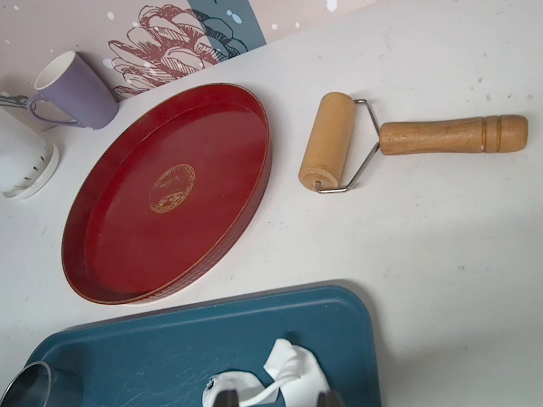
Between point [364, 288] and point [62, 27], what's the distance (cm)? ~61.7 cm
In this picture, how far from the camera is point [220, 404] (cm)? ~8.4 cm
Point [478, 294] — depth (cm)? ~24.3 cm
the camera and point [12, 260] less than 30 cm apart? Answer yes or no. No
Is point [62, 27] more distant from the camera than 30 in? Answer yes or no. No
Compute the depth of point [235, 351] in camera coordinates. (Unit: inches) ~11.9 in
